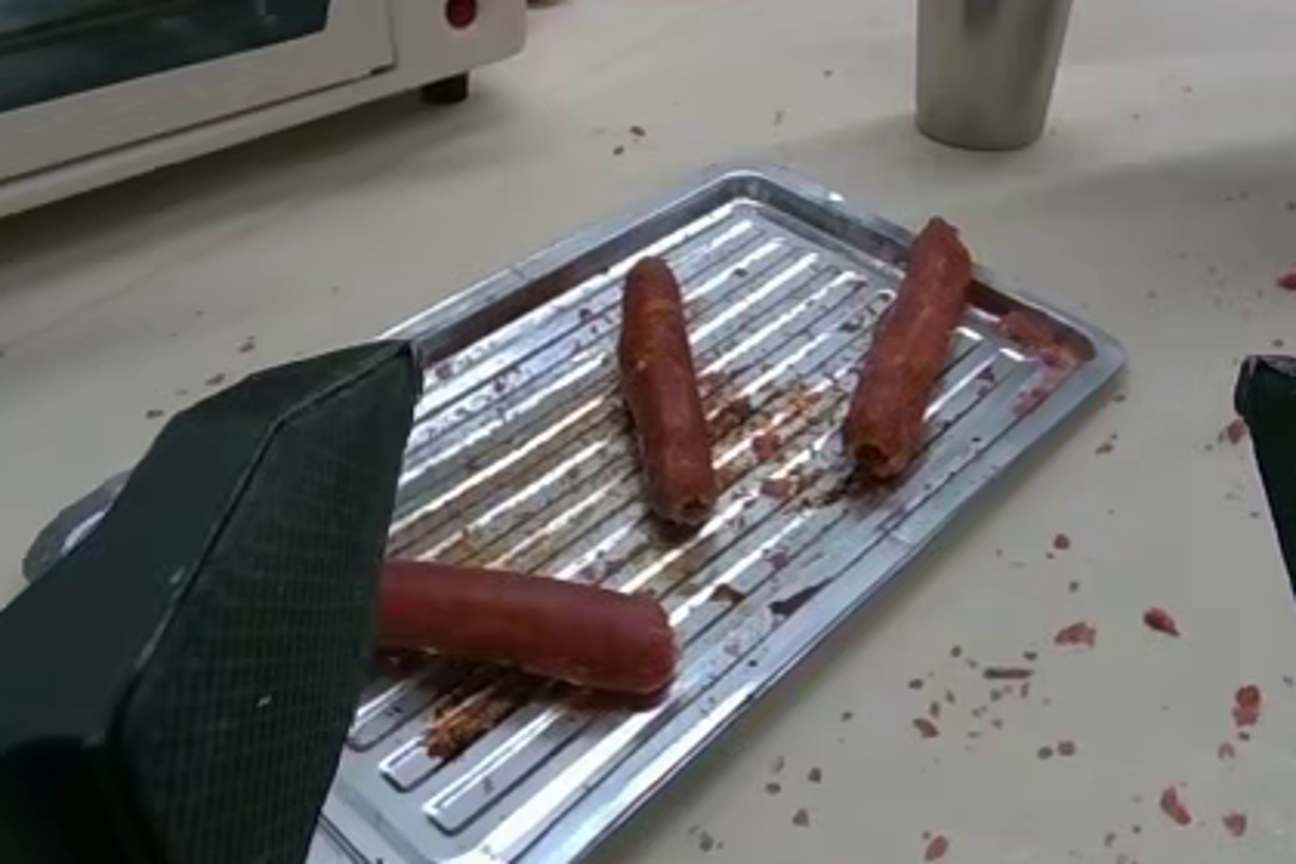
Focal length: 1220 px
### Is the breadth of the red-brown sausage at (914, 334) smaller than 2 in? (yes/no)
Yes

